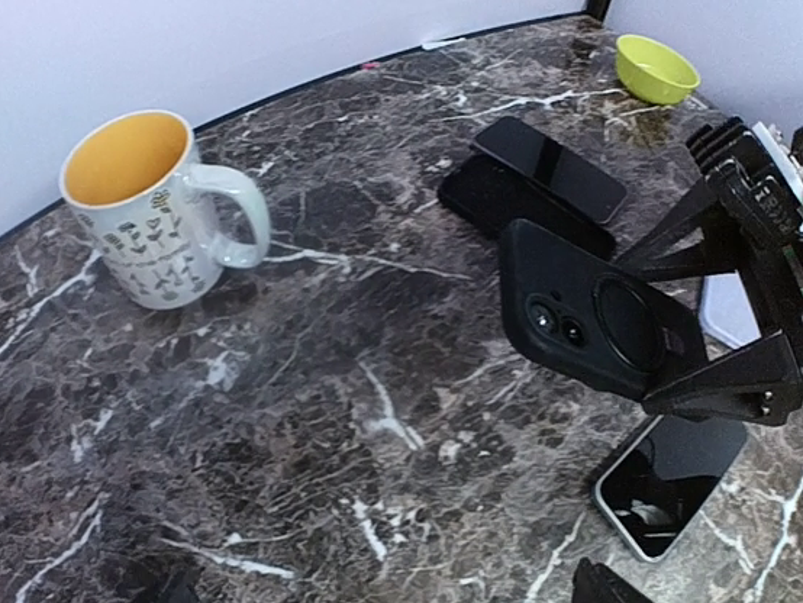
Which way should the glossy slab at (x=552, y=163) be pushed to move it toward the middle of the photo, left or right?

Left.

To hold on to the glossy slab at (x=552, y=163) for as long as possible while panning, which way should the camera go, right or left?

Right.

